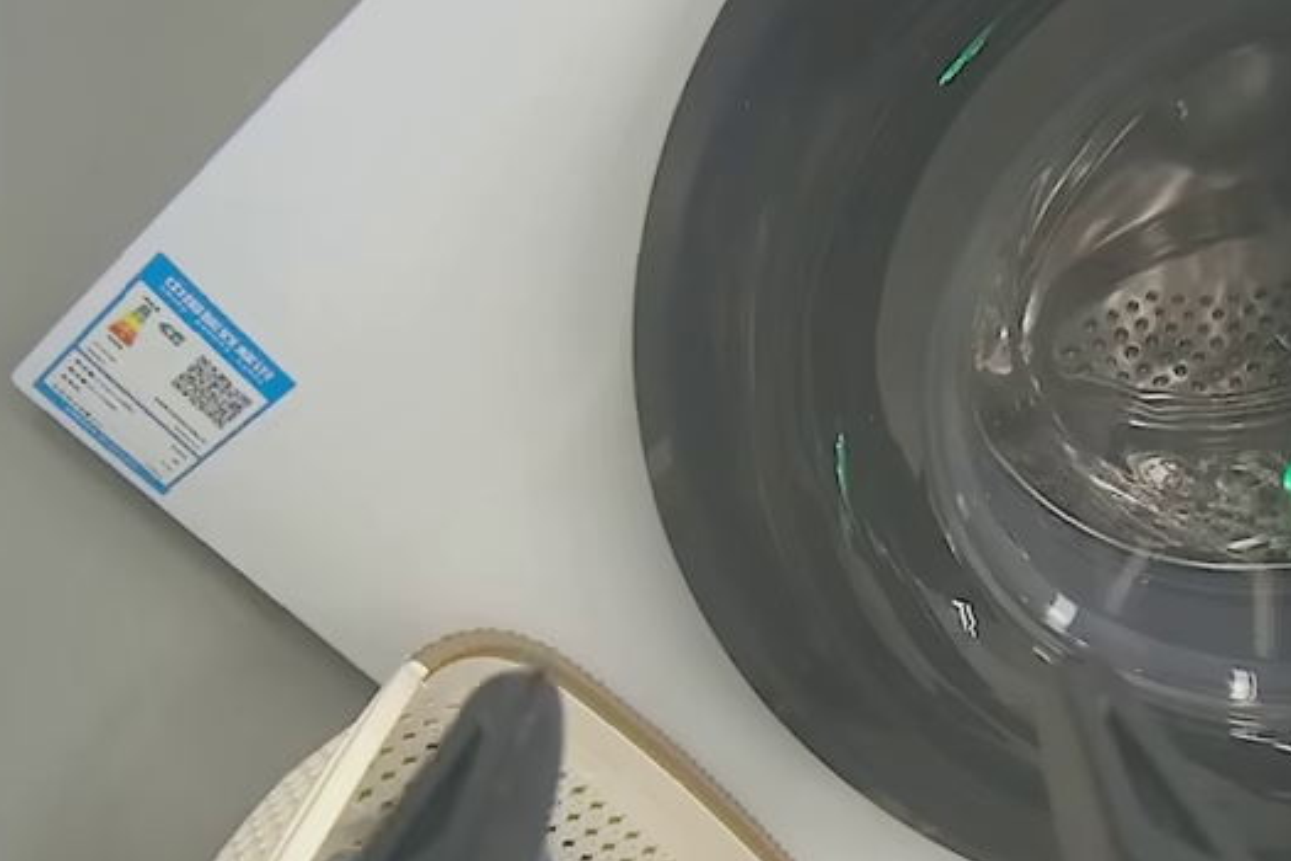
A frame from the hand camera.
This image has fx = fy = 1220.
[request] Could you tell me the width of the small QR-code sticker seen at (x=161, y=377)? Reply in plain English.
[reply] Probably around 2.6 in.
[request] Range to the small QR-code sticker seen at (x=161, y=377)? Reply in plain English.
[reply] The small QR-code sticker seen at (x=161, y=377) sits about 18.7 in away.
